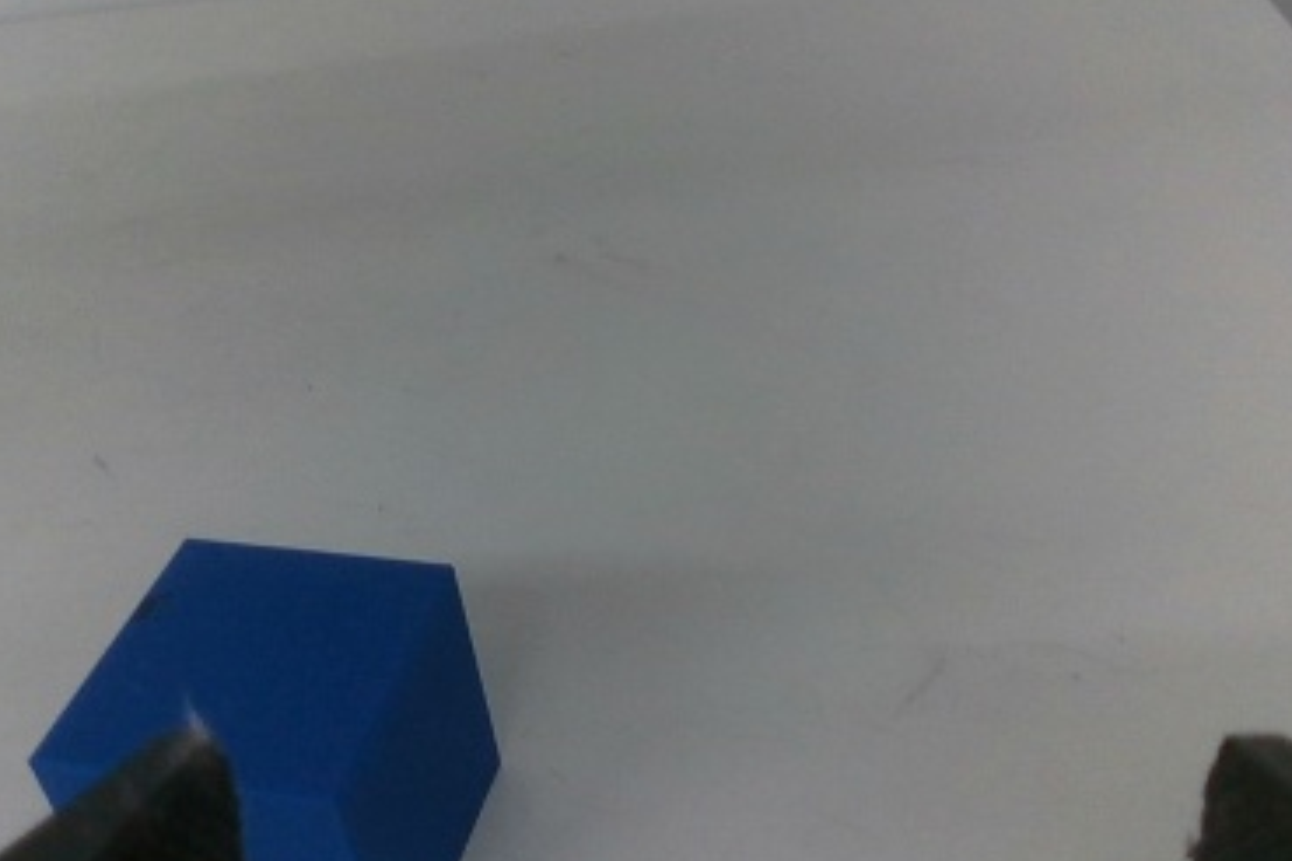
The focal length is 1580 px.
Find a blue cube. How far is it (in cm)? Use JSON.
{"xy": [274, 785], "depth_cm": 22.3}
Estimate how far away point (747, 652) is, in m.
0.301
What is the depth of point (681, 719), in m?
0.290
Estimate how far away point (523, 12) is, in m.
0.561
